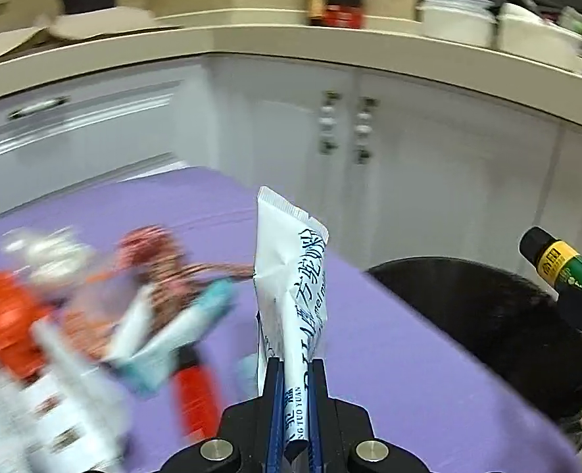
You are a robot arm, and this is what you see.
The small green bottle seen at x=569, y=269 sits 0.167 m from the camera.
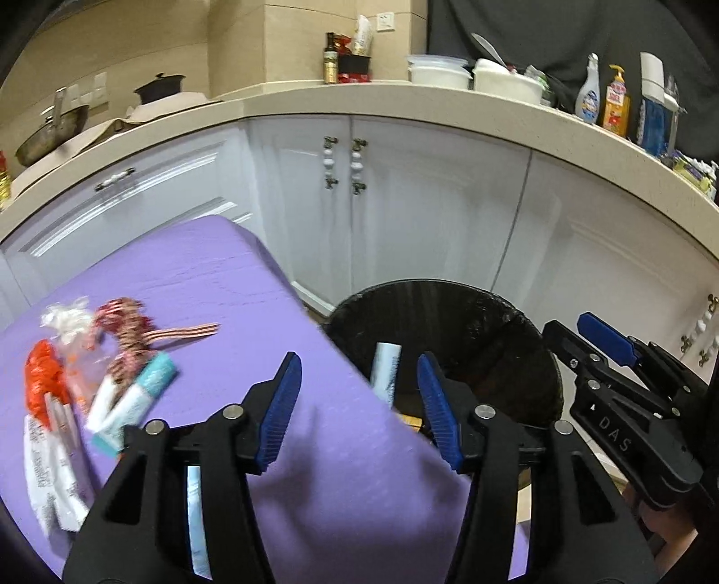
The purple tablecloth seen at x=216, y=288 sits 0.232 m from the camera.
